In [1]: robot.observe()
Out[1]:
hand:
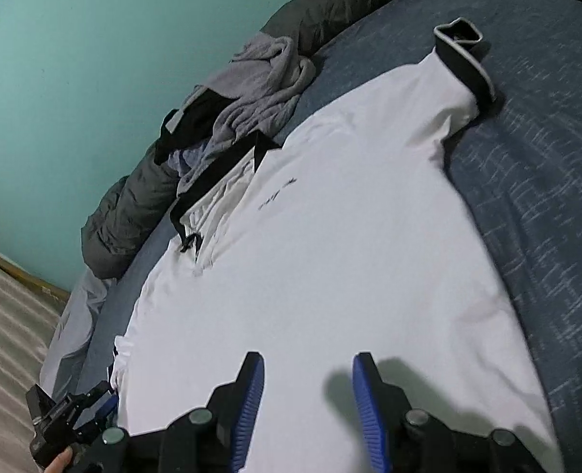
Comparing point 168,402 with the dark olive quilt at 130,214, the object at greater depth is the dark olive quilt at 130,214.
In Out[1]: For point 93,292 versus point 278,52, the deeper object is point 93,292.
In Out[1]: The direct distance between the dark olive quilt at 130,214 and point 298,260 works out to 0.918 m.
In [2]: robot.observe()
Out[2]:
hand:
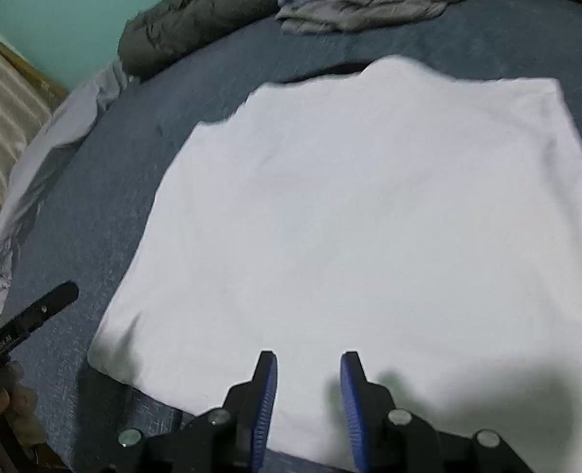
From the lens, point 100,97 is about 1.083 m away.
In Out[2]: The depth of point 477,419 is 0.118 m.
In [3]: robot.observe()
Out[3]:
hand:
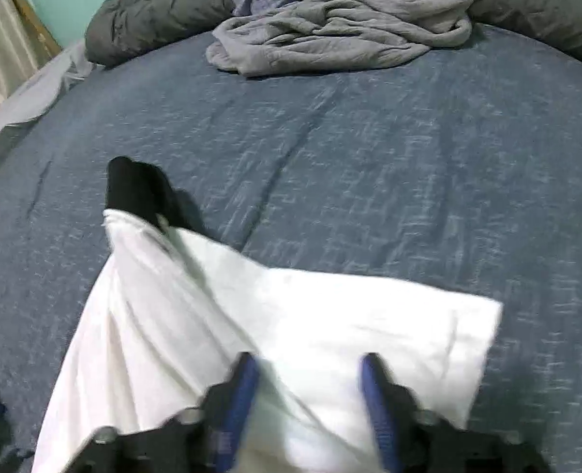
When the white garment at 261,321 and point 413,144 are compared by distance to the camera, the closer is the white garment at 261,321.
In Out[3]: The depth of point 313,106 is 0.264 m.
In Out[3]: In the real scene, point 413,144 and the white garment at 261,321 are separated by 0.171 m, point to point.
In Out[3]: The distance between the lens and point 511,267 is 0.134 m.
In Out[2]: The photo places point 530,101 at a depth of 0.225 m.
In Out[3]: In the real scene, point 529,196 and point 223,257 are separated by 0.208 m, point to point.
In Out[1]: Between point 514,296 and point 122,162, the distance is 1.557 m.
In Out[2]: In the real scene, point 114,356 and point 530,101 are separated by 0.530 m, point to point.
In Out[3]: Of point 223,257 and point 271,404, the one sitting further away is point 223,257.
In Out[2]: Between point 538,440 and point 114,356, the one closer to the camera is point 538,440.
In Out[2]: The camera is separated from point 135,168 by 0.477 m.
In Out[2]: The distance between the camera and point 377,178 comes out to 0.246 m.
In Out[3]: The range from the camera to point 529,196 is 0.160 m.
